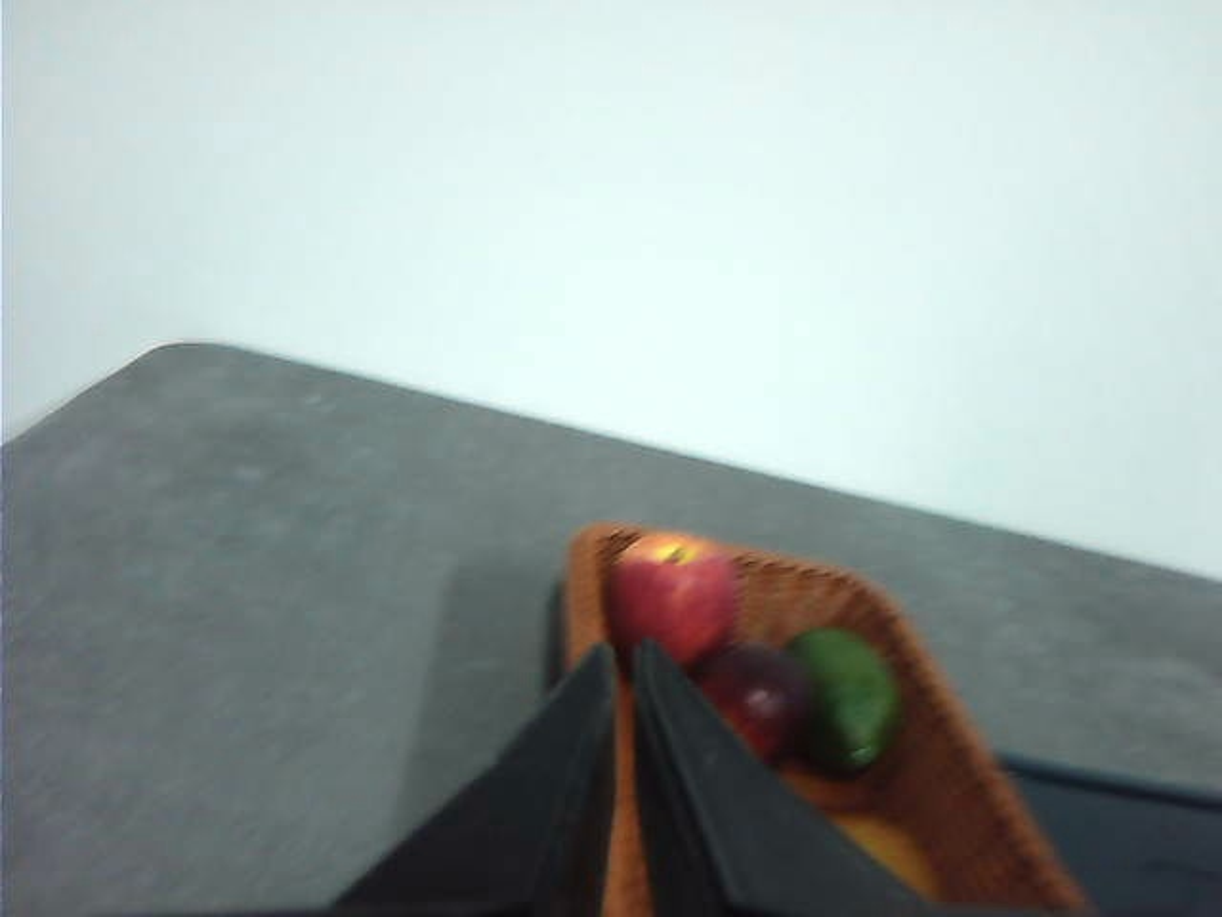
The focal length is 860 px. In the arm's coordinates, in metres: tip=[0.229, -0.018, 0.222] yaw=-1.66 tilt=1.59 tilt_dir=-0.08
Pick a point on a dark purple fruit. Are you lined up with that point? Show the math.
Dark purple fruit: at (758, 698)
Going straight down, the gripper lands: below the picture
Gap right in the picture ~ 0.094 m
Gap up in the picture ~ 0.219 m
Picture right, in the arm's axes = (cos(yaw), sin(yaw)) = (cos(-1.66), sin(-1.66)) = (-0.089, -0.996)
Picture up, in the arm's axes = (-sin(yaw), cos(yaw)) = (0.996, -0.089)
Move = gap right * picture right + gap up * picture up = 0.094 * (-0.089, -0.996) + 0.219 * (0.996, -0.089) = (0.210, -0.113) m
Target = tip + move = (0.229, -0.018) + (0.210, -0.113) = (0.439, -0.131) m
Length of the move = sqrt(0.210**2 + (-0.113)**2) = 0.238 m
Lined up (within 0.02 m)? 0.238 >= 0.02, so no
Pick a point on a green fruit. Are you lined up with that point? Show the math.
Green fruit: at (850, 698)
Going straight down, the gripper lands: below the picture
Gap right in the picture ~ 0.145 m
Gap up in the picture ~ 0.245 m
Picture right, in the arm's axes = (cos(yaw), sin(yaw)) = (cos(-1.66), sin(-1.66)) = (-0.089, -0.996)
Picture up, in the arm's axes = (-sin(yaw), cos(yaw)) = (0.996, -0.089)
Move = gap right * picture right + gap up * picture up = 0.145 * (-0.089, -0.996) + 0.245 * (0.996, -0.089) = (0.231, -0.166) m
Target = tip + move = (0.229, -0.018) + (0.231, -0.166) = (0.460, -0.184) m
Length of the move = sqrt(0.231**2 + (-0.166)**2) = 0.284 m
Lined up (within 0.02 m)? 0.284 >= 0.02, so no
